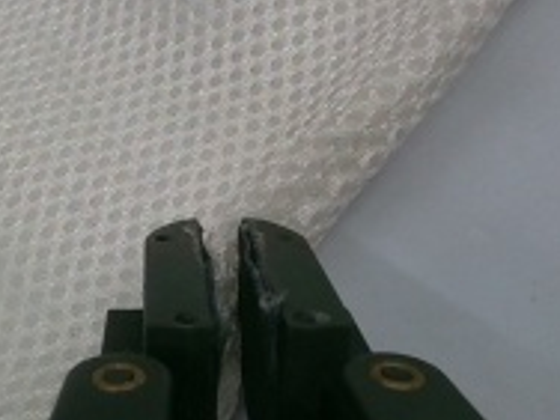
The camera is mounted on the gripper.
10cm — is point (320,299) closer than that to the camera?
yep
Need depth of point (302,418) from the camera.
7.3cm
Tell me the distance between point (355,55) and point (320,299).
5.8cm
Depth reading at point (472,379)?
10.9cm
Tell me if point (421,10) is nearer to the camera than 7cm.
nope
Check whether the distance from the camera to point (355,55) is below 8.9cm.
nope
Where along the depth axis is point (159,192), counting from the camera?
10.8cm
What is the depth value of point (61,221)?
10.4cm
